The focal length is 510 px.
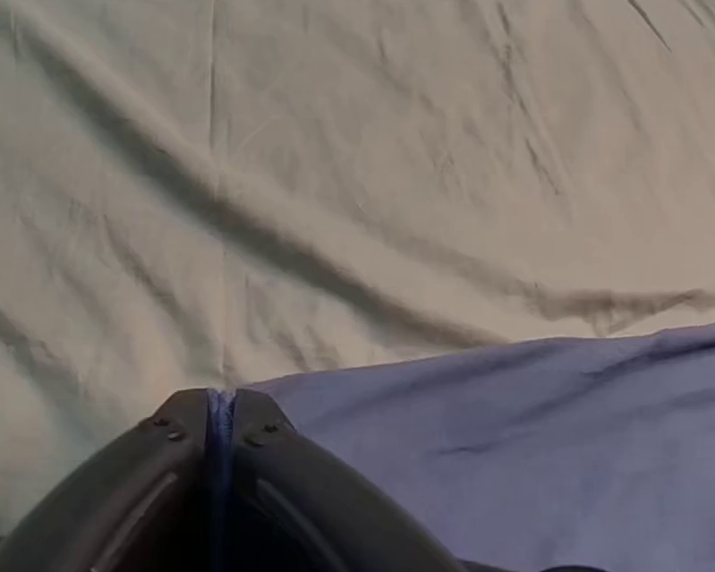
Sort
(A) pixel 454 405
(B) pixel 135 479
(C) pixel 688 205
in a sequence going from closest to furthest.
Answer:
(B) pixel 135 479
(A) pixel 454 405
(C) pixel 688 205

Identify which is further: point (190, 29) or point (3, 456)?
point (190, 29)

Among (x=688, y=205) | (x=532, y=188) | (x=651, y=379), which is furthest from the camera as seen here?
(x=688, y=205)

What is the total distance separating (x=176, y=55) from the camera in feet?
0.829

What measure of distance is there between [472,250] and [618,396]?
10.4 centimetres

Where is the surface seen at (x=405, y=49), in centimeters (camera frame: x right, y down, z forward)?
(3.7, -15.4, 31.3)

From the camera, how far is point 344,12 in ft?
1.030

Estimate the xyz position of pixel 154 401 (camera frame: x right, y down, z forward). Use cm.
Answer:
(-7.3, 4.6, 17.8)

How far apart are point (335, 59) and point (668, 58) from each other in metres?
0.397

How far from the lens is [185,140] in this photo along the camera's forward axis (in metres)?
0.229

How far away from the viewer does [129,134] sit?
0.220 metres

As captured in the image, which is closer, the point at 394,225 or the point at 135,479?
the point at 135,479

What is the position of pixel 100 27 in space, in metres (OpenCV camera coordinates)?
(-0.150, -0.152, 0.246)

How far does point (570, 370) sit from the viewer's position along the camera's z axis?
22.6 centimetres

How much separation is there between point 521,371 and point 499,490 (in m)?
0.051

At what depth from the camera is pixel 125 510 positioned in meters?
0.068

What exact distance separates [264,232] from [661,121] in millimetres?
362

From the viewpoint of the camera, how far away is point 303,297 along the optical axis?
21.5 centimetres

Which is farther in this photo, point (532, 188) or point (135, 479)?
point (532, 188)

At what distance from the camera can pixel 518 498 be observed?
19.7 centimetres

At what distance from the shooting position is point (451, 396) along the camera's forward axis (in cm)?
20.6

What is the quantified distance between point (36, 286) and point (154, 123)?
0.332 feet

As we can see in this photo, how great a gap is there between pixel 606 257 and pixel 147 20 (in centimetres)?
31.1
